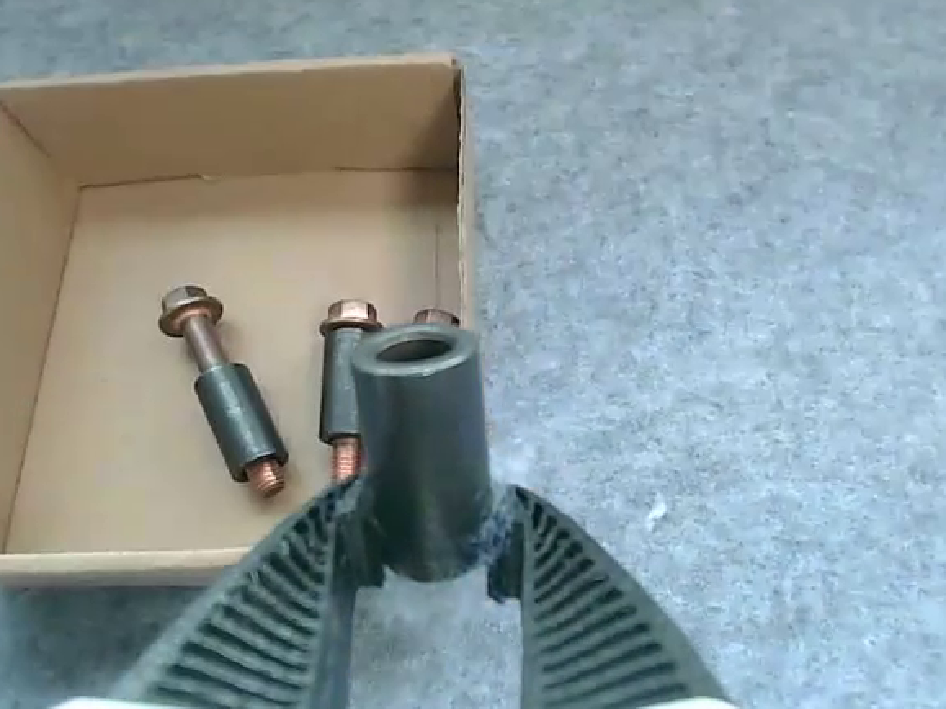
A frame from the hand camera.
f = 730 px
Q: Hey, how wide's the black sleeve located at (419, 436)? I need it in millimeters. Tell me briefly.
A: The real-world width of the black sleeve located at (419, 436) is close to 18mm.
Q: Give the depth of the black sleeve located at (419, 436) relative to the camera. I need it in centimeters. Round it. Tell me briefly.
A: The distance between the lens and the black sleeve located at (419, 436) is 10cm.
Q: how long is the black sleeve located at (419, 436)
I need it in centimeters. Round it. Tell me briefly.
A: The span of the black sleeve located at (419, 436) along its longest direction is 4cm.
